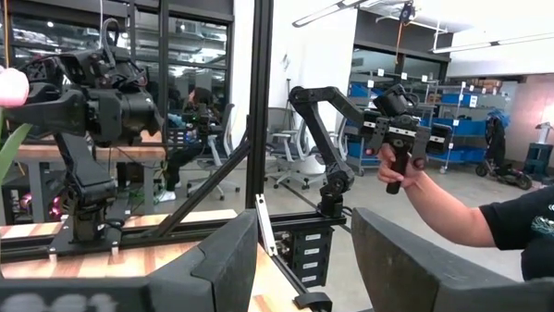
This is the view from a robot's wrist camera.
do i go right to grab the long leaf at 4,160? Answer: No
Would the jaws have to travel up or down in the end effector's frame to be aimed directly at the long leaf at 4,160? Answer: Down
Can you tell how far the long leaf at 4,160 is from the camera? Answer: 35 centimetres
